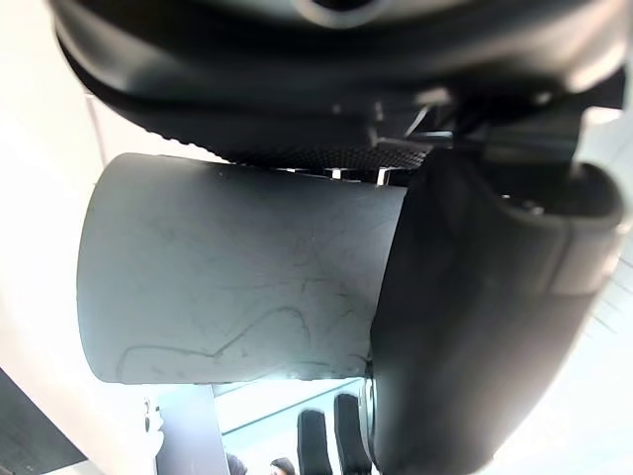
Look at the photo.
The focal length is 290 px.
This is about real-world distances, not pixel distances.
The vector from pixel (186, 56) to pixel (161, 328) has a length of 67 mm.
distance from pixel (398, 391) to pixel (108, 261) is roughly 79 mm
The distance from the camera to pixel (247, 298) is 88 mm.
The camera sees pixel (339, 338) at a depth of 91 mm.
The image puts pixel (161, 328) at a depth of 81 mm.
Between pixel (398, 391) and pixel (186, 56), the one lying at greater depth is pixel (398, 391).
